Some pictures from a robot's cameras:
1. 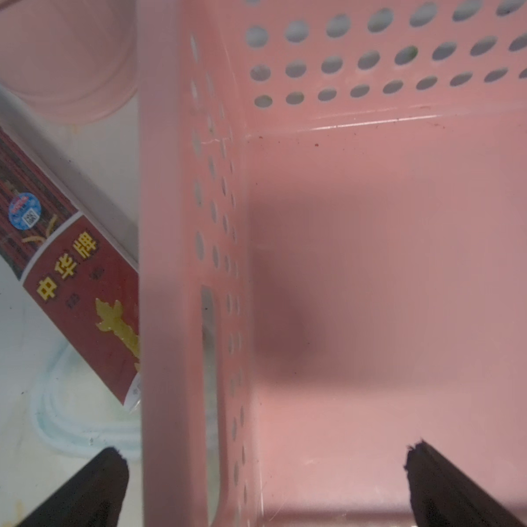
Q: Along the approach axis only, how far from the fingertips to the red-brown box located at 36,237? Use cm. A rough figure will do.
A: 8
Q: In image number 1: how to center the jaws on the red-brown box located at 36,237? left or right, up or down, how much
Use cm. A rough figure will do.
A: 12 left and 4 up
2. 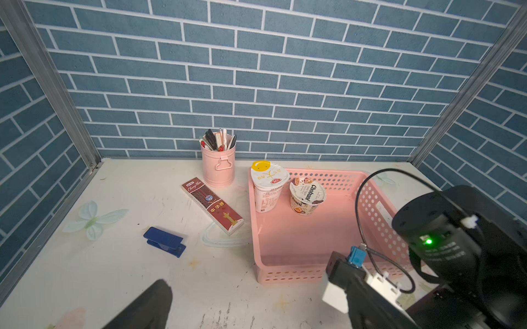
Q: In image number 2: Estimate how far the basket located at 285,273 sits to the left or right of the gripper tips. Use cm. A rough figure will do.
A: 5 right
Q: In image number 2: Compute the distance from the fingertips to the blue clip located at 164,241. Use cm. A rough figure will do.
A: 33
